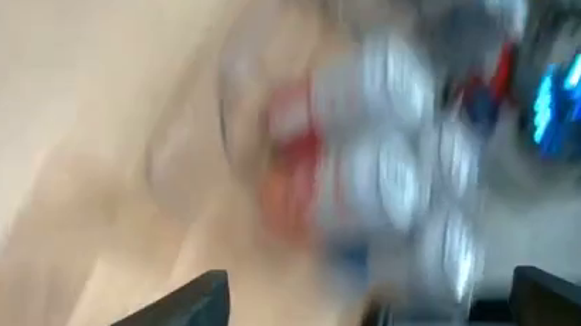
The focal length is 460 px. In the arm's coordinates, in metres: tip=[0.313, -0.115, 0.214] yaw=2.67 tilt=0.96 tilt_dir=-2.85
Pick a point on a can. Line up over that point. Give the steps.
Can: at (371, 90)
Where the gripper would land: (63, 317)
Gap right in the picture ≈ 0.127 m
Gap up in the picture ≈ 0.145 m
Picture right, in the arm's axes = (cos(yaw), sin(yaw)) = (cos(2.67), sin(2.67)) = (-0.891, 0.454)
Picture up, in the arm's axes = (-sin(yaw), cos(yaw)) = (-0.454, -0.891)
Move = gap right · picture right + gap up · picture up = 0.127 · (-0.891, 0.454) + 0.145 · (-0.454, -0.891) = (-0.179, -0.072) m
New position = tip + move = (0.313, -0.115) + (-0.179, -0.072) = (0.134, -0.187) m
Length of the move = √((-0.179)² + (-0.072)²) = 0.193 m
Already lined up (within 0.02 m)? 0.193 ≥ 0.02, so no
